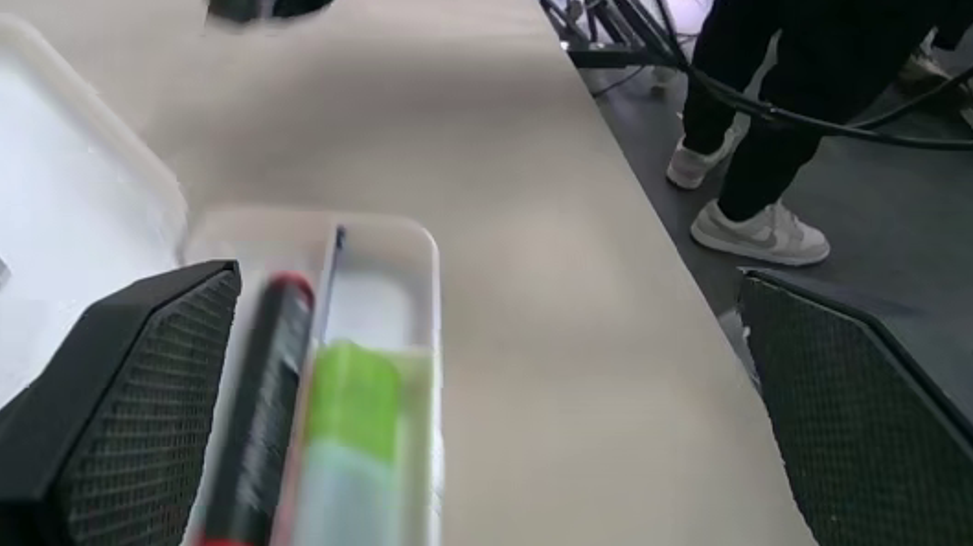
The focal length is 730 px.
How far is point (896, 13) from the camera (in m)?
1.040
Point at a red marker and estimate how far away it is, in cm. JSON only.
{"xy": [249, 478], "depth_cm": 18.9}
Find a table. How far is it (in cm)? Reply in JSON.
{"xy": [552, 260], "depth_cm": 27.3}
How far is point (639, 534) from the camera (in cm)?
19.2
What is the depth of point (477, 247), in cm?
27.4
